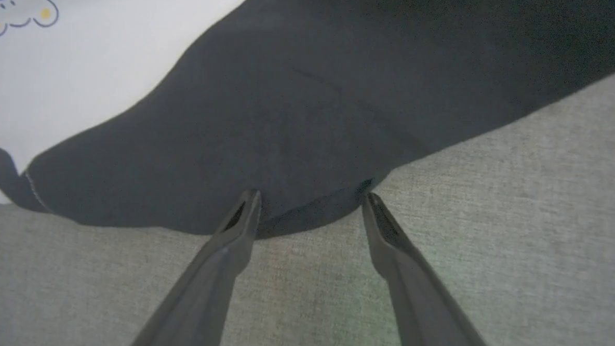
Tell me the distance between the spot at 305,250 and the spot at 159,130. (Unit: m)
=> roughly 0.092 metres
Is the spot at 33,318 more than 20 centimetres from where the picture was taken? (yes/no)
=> no
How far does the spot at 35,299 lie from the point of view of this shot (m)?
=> roughly 0.121 metres
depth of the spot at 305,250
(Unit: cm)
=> roughly 11.6 centimetres
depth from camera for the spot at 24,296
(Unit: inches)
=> roughly 4.8 inches
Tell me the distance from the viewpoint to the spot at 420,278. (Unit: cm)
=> roughly 6.9 centimetres
